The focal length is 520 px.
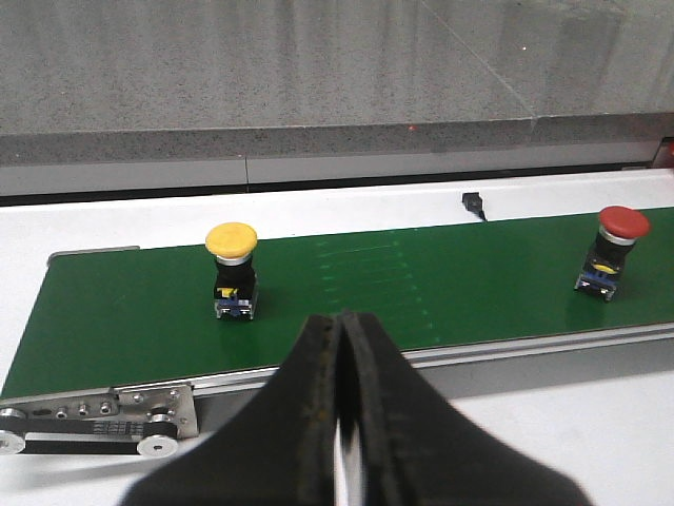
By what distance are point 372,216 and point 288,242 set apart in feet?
0.60

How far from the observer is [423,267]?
474 millimetres

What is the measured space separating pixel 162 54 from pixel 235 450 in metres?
0.82

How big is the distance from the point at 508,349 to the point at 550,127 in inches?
15.15

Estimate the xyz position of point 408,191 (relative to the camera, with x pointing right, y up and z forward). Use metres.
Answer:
(0.095, 0.052, 0.698)

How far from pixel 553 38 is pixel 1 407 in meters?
0.95

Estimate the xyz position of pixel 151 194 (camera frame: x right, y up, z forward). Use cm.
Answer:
(-24.0, 4.5, 66.5)

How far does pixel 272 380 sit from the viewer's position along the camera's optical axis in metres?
0.09

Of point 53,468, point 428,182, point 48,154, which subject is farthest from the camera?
point 428,182

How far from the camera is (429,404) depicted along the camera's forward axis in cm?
7.9

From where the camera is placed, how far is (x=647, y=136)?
724 millimetres

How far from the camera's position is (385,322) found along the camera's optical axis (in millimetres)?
422

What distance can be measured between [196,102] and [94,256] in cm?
27.1

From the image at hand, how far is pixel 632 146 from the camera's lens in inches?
28.88

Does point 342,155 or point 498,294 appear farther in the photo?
point 342,155

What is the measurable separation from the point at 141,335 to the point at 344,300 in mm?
164

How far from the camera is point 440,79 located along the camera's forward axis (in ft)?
2.48

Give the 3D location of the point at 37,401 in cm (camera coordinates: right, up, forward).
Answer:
(-20.4, -11.6, 35.3)

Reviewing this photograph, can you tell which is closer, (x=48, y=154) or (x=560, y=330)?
(x=560, y=330)

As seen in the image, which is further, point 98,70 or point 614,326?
point 98,70

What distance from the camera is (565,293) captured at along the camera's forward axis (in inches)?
17.75

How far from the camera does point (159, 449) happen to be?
372 mm

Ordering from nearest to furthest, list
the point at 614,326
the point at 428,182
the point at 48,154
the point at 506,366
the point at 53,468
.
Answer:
1. the point at 53,468
2. the point at 614,326
3. the point at 506,366
4. the point at 48,154
5. the point at 428,182
